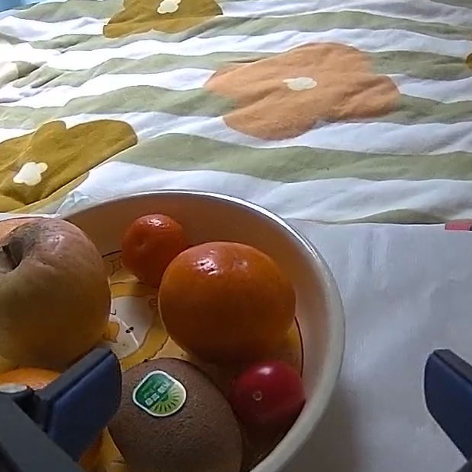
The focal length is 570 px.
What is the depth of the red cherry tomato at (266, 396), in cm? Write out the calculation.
Physical size: about 3.1 cm
Opposite edges: (238, 417), (298, 373)
Size in pixels = sqrt((298 - 238)^2 + (417 - 373)^2) = 74 px
Depth = focal length * physical size / size in pixels = 570 * 3.1 / 74 = 23.9 cm
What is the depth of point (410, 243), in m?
0.33
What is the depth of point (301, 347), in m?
0.26
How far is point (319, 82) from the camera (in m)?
0.85
